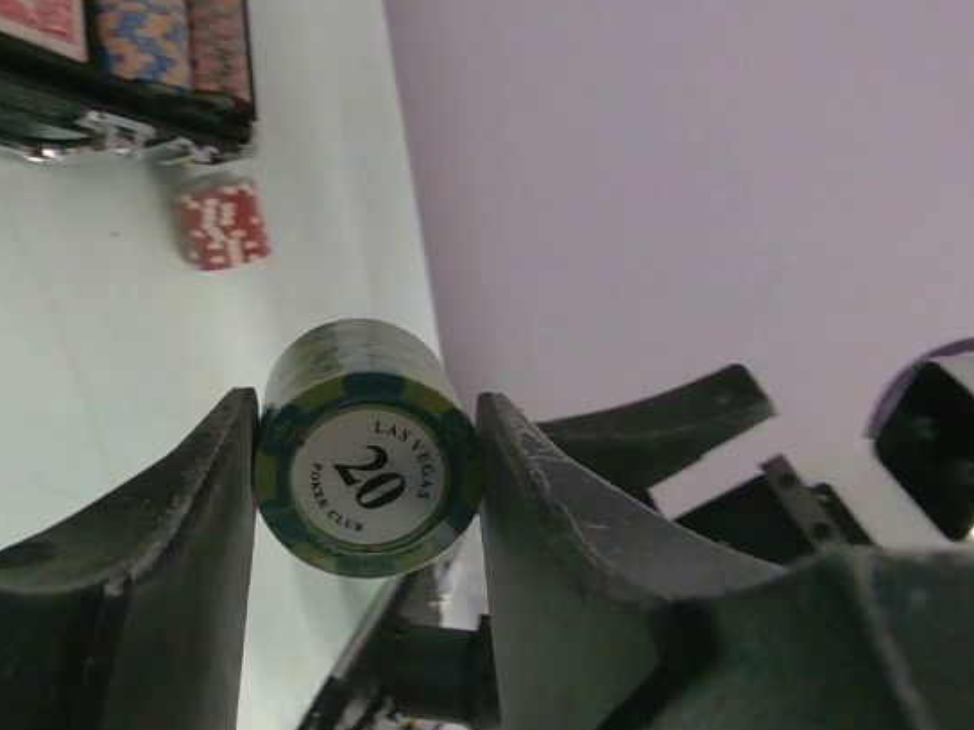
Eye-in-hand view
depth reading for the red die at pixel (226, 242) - 36 centimeters.
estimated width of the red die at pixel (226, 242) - 4 centimeters.
